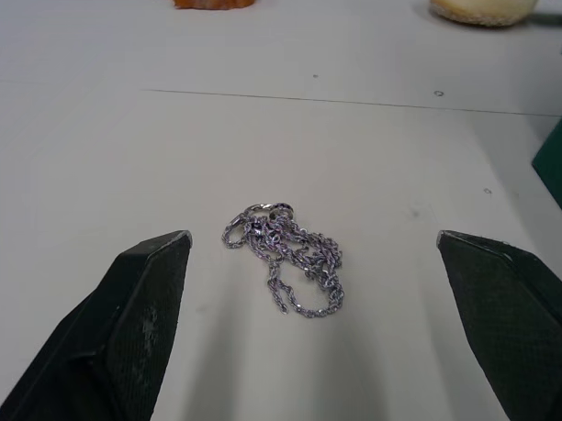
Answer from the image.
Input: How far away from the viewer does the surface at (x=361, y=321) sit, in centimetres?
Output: 13.2 centimetres
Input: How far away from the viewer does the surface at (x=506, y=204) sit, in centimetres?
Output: 17.6 centimetres
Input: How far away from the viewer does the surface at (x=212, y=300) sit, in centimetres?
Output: 13.7 centimetres
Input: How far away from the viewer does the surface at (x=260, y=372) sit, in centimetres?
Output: 11.9 centimetres
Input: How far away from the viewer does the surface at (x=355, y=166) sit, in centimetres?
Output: 19.3 centimetres
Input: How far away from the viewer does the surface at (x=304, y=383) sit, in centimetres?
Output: 11.7 centimetres
